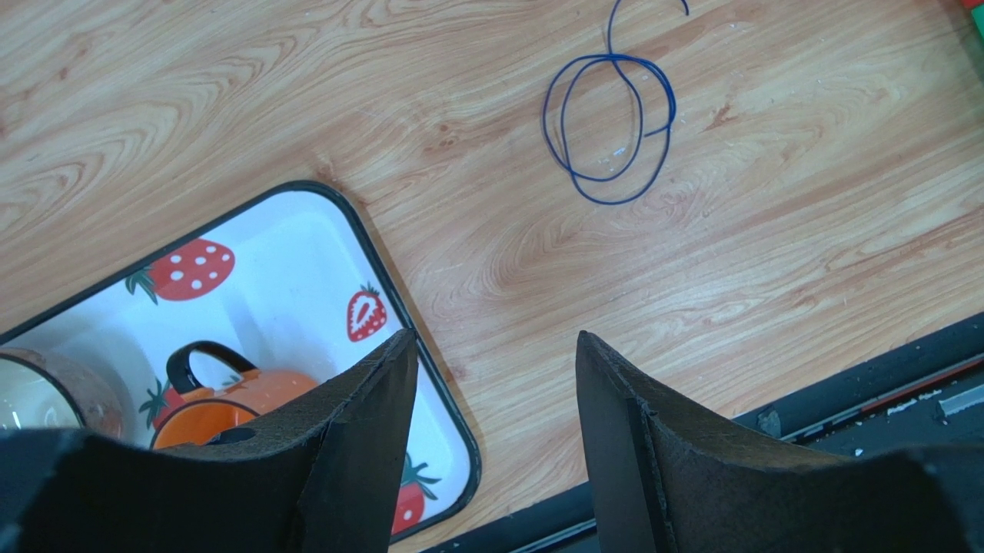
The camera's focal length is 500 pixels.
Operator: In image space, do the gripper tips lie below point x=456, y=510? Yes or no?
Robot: No
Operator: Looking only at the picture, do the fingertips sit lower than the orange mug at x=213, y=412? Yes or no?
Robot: No
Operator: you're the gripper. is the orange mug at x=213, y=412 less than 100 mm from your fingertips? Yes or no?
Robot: No
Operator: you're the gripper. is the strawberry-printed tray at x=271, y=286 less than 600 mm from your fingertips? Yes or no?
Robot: Yes
